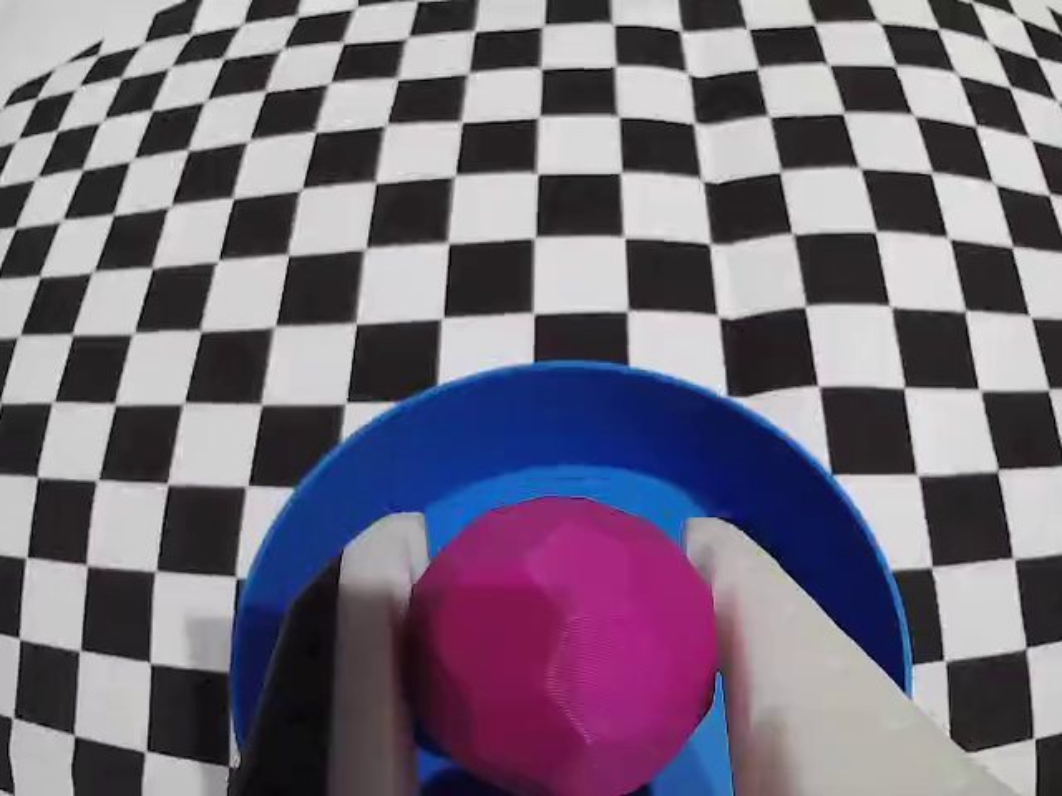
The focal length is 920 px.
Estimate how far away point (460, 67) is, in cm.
23.8
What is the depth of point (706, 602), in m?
0.094
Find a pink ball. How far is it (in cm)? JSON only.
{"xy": [561, 621], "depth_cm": 8.1}
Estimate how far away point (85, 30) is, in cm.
26.5
